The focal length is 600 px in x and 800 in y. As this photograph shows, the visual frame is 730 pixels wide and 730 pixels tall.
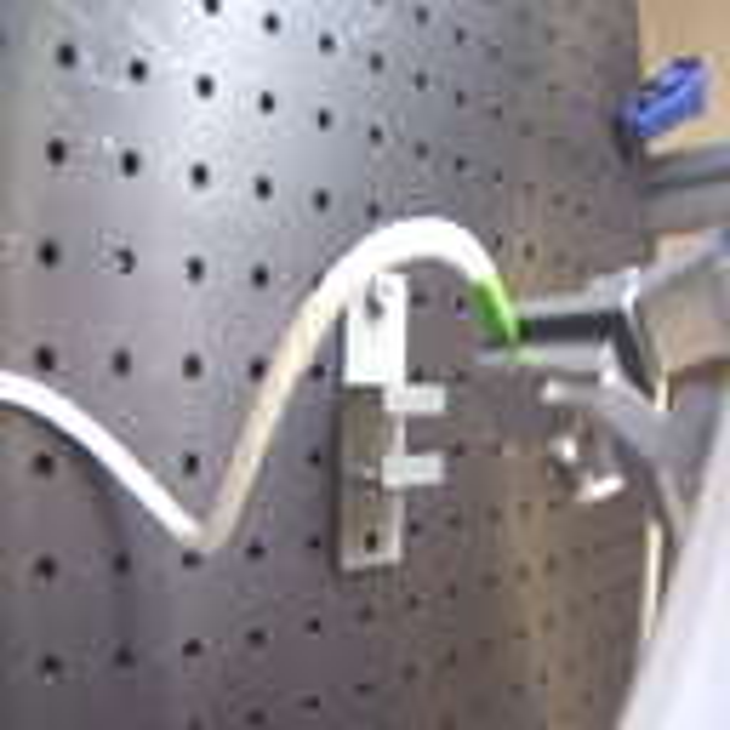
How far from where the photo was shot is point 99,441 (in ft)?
0.555

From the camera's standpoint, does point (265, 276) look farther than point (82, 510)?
Yes

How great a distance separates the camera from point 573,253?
1.059 ft

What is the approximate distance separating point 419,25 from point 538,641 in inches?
9.66

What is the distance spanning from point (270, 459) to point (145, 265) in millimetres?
68

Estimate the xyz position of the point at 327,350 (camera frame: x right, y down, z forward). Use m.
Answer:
(-0.016, -0.005, 0.226)

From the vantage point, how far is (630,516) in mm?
364

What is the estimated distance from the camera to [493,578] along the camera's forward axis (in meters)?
0.285

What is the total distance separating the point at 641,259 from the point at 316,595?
0.280 m

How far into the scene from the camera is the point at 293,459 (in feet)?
0.714

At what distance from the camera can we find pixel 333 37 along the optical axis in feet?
0.747

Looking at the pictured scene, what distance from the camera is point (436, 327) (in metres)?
0.259

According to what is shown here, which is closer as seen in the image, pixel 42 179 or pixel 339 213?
pixel 42 179

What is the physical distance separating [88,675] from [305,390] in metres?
0.109

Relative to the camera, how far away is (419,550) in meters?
0.254

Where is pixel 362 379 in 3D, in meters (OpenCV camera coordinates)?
(-0.003, 0.003, 0.231)

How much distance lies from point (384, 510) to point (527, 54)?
0.652ft

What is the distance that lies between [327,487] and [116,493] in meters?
0.081

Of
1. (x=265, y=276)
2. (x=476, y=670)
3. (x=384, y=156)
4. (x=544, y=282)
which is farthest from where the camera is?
(x=544, y=282)

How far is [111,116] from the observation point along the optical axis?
176 mm

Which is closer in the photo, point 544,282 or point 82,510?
point 82,510

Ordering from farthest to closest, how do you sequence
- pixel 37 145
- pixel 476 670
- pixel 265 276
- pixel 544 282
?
pixel 544 282 → pixel 476 670 → pixel 265 276 → pixel 37 145

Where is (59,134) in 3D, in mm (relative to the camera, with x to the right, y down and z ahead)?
(-97, -56, 166)
